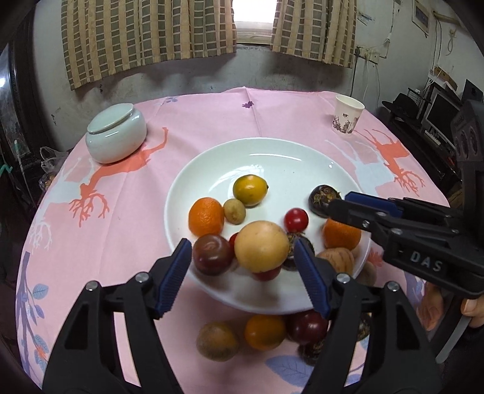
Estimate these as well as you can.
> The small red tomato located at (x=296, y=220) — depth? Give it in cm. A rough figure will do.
19 cm
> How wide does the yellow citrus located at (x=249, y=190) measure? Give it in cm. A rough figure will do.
4 cm
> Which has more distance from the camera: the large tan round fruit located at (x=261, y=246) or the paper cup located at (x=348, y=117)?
The paper cup
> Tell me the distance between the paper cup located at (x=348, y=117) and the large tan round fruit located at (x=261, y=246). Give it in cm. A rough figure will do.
36 cm
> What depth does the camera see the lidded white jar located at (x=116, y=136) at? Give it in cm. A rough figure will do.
27 cm
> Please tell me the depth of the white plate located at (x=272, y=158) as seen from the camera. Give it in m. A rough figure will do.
0.29 m
